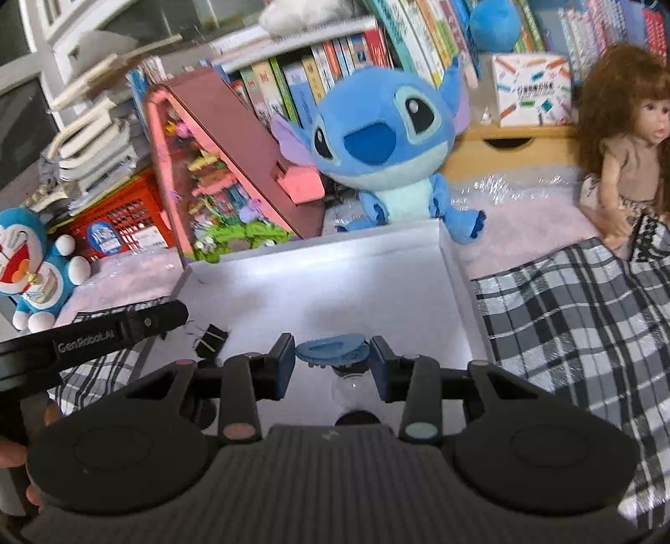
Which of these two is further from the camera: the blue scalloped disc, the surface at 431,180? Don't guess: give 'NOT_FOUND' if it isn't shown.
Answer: the surface at 431,180
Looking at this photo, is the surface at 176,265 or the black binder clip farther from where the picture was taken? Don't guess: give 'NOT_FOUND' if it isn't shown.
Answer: the surface at 176,265
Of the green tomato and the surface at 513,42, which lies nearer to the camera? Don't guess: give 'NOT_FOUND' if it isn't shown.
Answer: NOT_FOUND
